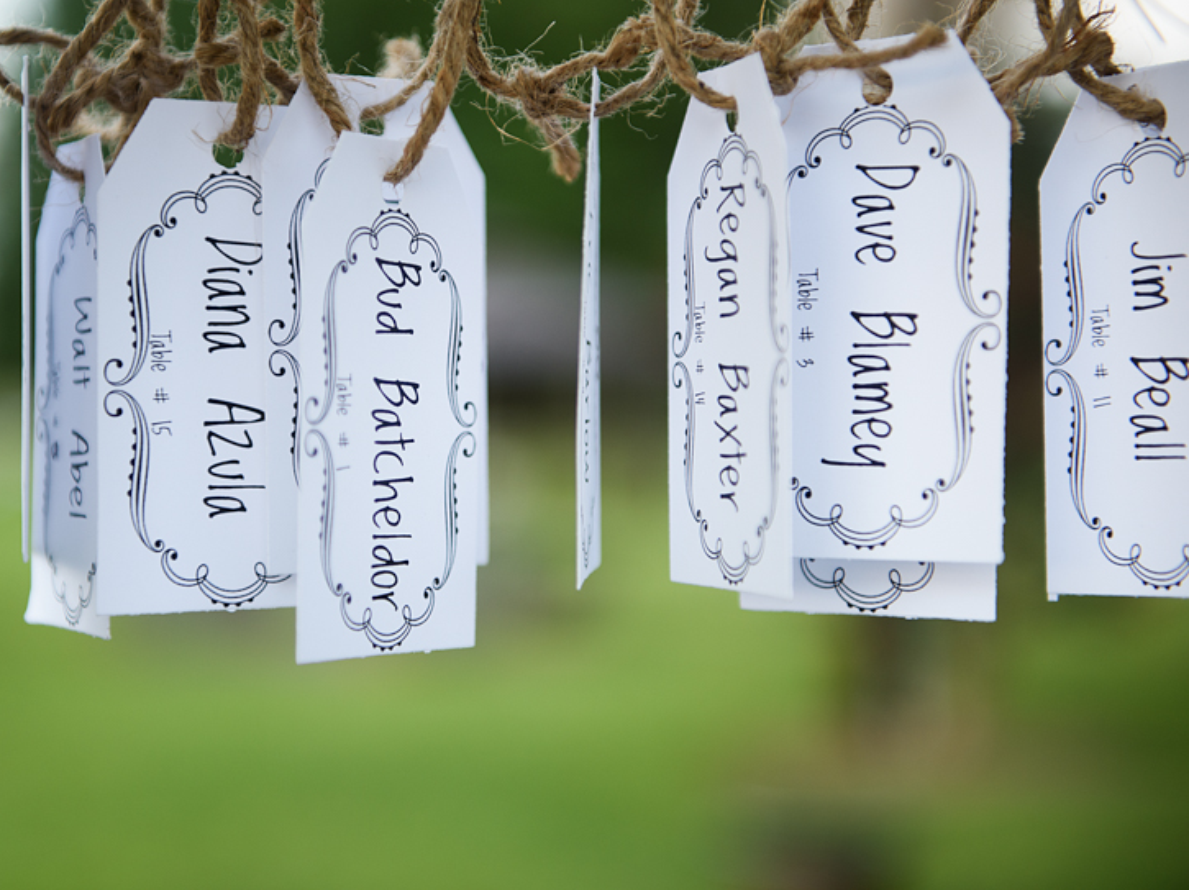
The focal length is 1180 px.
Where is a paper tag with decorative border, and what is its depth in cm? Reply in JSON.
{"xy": [730, 341], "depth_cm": 21.2}
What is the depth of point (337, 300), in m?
0.204
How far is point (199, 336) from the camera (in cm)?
21.5
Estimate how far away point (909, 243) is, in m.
0.206
